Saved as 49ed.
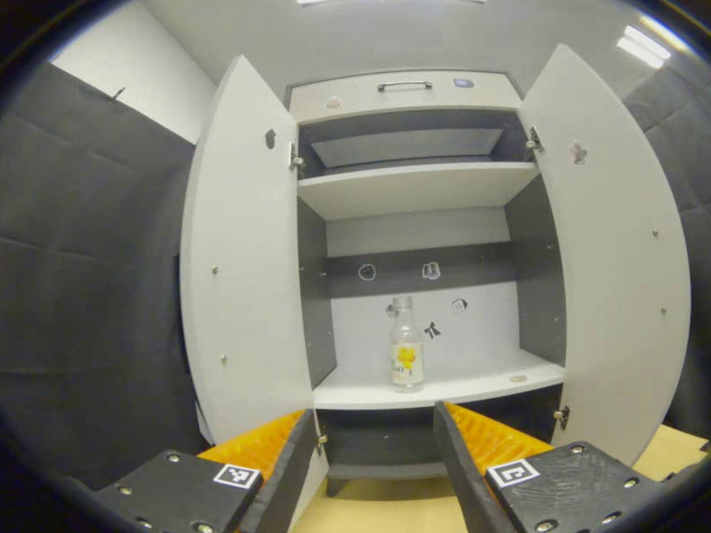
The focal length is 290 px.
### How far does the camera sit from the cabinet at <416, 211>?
74.1 centimetres

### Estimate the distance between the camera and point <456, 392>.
43.3 centimetres

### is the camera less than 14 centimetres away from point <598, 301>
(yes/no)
No

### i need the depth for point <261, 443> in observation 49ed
10.9 centimetres

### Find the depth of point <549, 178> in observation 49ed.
41.4 centimetres

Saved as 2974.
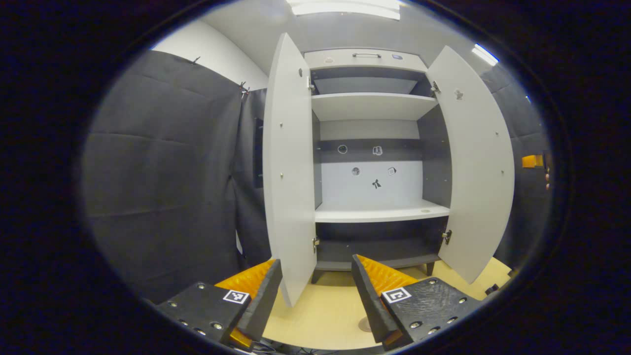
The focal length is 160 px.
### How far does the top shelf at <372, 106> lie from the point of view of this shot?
55.9 centimetres

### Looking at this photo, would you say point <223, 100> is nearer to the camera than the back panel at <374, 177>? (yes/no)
No

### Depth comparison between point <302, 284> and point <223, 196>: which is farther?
Point <223, 196>

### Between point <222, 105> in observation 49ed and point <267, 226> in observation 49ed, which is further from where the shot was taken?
Point <267, 226> in observation 49ed

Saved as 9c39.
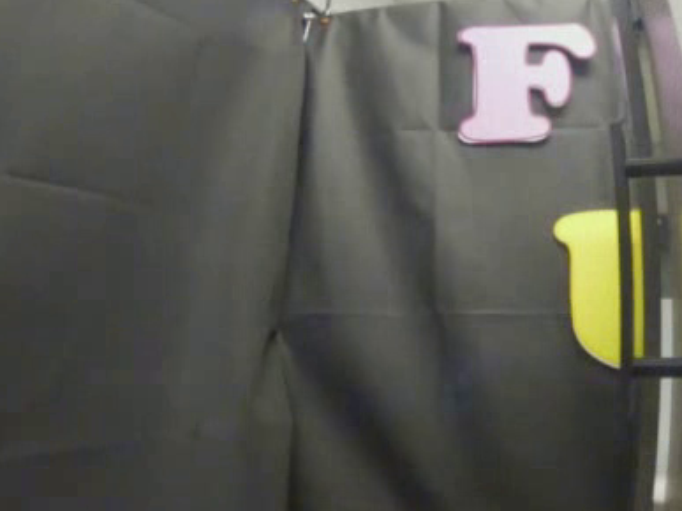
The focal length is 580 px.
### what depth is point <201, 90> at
99.0 centimetres

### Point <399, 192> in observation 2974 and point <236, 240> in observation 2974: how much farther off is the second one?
30.6 centimetres

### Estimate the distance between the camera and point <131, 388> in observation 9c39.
77.6 centimetres

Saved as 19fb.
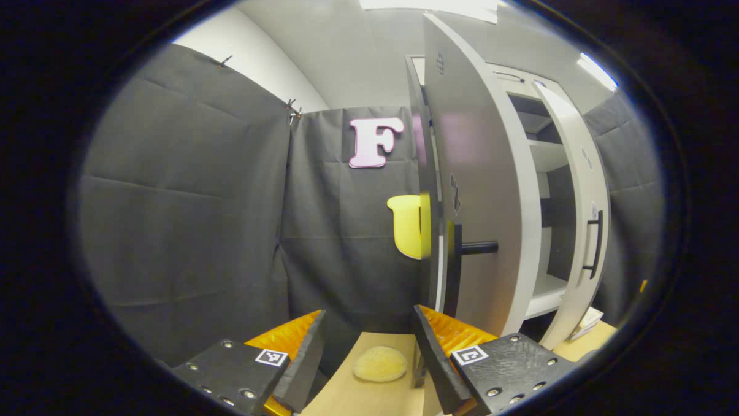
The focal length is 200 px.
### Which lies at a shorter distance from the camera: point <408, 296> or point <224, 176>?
Point <224, 176>

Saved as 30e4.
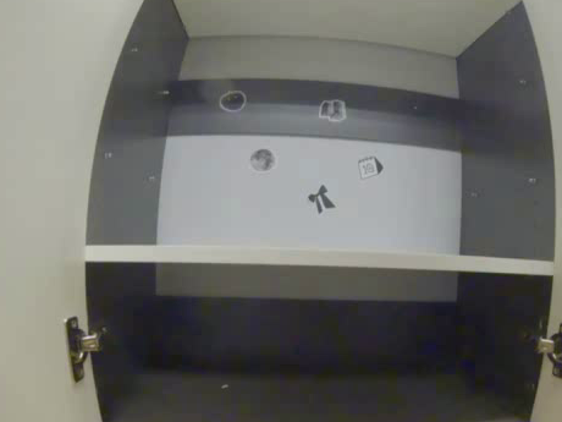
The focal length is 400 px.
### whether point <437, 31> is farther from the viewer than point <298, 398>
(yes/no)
Yes

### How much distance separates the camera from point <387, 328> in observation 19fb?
85.5 centimetres

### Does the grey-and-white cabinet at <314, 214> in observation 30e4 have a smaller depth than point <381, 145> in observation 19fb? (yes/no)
Yes

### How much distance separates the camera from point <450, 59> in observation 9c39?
106.8 centimetres

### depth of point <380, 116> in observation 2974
65.4 centimetres

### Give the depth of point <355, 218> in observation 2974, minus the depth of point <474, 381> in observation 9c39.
-42.5 centimetres

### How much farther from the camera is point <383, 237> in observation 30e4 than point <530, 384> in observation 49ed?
24.7 centimetres

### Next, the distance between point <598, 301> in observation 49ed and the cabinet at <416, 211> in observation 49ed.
53.5 centimetres

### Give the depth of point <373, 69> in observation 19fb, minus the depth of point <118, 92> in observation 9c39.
117.8 centimetres

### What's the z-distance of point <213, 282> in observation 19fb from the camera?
48.5 centimetres

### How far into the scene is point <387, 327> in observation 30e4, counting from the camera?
59.3 centimetres

